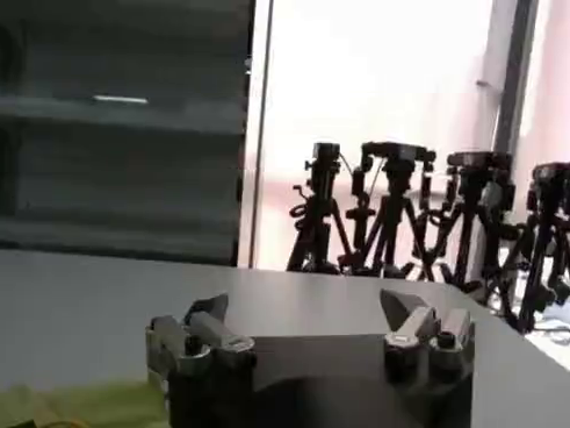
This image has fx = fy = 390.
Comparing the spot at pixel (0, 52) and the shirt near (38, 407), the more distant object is the spot at pixel (0, 52).
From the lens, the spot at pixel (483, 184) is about 4.2 feet away.
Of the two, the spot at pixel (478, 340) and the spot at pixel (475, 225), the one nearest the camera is the spot at pixel (478, 340).
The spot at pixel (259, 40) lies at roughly 3.6 feet from the camera.
